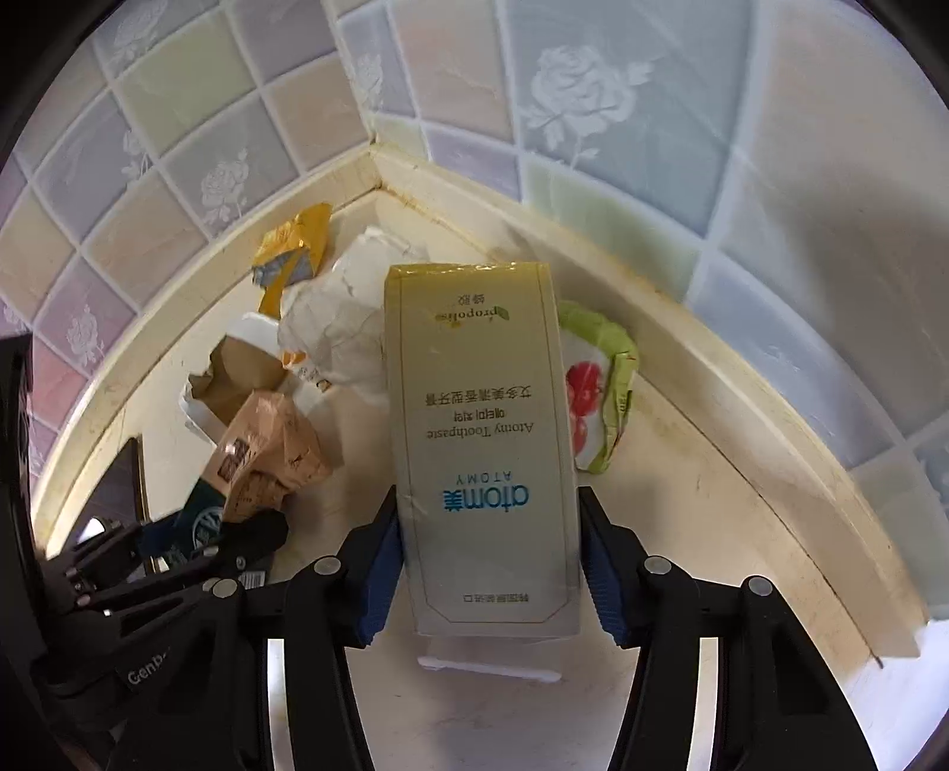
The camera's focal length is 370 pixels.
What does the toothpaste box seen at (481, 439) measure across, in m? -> 0.048 m
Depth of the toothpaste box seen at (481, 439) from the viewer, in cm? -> 9.7 cm
